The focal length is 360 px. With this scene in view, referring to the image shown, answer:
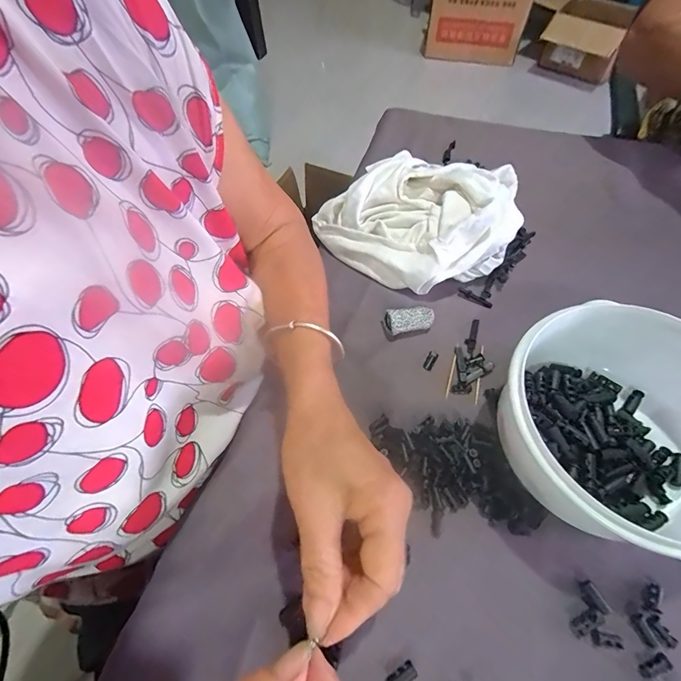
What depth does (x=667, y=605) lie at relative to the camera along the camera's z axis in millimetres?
235

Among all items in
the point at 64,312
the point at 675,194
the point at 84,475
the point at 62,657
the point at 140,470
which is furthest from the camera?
the point at 62,657

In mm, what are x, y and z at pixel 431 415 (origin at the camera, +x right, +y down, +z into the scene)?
(76, 63, 306)

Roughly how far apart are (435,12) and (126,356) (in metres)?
2.070

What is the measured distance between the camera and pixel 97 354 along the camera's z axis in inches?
7.23

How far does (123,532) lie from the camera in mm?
224

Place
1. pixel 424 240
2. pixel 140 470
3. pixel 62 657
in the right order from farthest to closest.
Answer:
pixel 62 657, pixel 424 240, pixel 140 470

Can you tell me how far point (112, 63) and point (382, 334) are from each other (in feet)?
0.877

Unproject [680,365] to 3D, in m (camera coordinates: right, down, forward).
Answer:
(0.248, 0.018, 0.265)

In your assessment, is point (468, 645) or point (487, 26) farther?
point (487, 26)

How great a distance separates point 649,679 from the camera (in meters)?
0.218

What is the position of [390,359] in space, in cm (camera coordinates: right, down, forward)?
(4.7, 1.8, 33.9)

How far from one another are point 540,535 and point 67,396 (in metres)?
0.309

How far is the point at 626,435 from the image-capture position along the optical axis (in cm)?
27.8

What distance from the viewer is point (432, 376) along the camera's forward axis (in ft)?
1.083

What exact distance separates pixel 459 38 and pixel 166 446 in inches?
78.54

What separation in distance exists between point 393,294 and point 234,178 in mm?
187

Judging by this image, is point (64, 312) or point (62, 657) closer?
point (64, 312)

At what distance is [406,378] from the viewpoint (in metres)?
0.328

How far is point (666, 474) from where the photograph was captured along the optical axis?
26.6cm

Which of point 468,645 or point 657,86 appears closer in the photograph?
point 468,645

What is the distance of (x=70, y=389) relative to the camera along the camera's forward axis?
17.4 cm

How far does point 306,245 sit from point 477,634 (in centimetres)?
30.5
